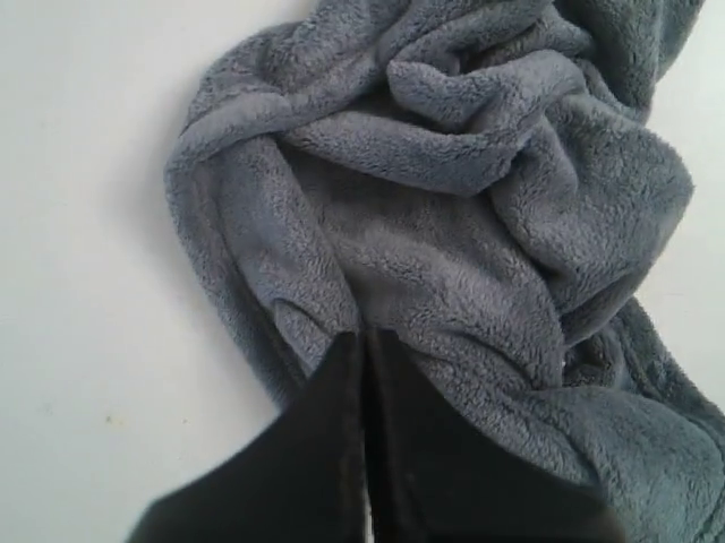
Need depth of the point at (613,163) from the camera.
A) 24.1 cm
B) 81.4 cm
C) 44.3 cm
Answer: A) 24.1 cm
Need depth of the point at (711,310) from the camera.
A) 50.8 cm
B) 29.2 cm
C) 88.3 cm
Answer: B) 29.2 cm
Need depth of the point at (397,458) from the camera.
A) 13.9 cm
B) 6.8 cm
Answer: B) 6.8 cm
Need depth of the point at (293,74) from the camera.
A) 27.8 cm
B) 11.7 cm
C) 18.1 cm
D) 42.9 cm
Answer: A) 27.8 cm
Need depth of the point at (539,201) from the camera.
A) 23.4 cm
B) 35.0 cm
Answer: A) 23.4 cm
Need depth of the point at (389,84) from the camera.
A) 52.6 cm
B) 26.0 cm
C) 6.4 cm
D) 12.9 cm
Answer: B) 26.0 cm
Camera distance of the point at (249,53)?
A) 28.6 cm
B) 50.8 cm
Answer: A) 28.6 cm
